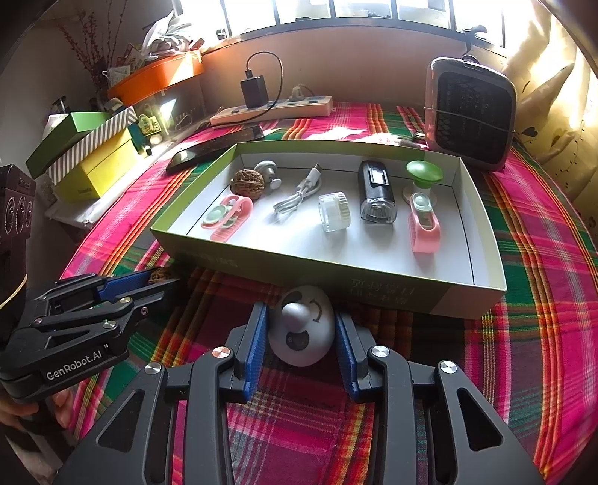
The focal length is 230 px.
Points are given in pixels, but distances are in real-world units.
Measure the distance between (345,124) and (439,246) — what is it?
276 mm

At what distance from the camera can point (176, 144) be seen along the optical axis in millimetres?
456

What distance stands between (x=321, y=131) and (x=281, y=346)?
1.016 feet

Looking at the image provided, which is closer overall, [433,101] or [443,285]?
[443,285]

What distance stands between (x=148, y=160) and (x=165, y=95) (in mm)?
178

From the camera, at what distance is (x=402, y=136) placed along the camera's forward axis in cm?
28.7

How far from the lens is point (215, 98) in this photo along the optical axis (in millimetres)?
549

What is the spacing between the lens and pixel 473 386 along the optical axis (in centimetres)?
4.9

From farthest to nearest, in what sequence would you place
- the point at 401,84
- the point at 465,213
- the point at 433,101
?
the point at 401,84
the point at 433,101
the point at 465,213

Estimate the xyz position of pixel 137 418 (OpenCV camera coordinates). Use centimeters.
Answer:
(-5.0, 5.4, 4.2)

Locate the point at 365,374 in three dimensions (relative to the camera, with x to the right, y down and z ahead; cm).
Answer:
(2.4, 4.6, 7.0)

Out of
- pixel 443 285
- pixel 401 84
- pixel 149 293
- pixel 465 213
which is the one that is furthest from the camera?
pixel 401 84

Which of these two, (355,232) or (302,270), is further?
(355,232)

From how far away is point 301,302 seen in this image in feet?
0.38

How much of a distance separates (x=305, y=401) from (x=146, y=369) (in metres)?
0.08

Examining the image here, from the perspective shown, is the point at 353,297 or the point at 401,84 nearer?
the point at 353,297

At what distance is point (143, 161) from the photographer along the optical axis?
410mm

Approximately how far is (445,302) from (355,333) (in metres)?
0.06

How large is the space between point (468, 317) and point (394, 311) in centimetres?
5.0

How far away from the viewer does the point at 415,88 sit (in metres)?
0.39

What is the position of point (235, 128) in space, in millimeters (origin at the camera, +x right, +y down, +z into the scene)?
(-127, -231, 415)

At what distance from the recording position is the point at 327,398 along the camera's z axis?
99mm

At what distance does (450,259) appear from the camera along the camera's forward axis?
0.463ft
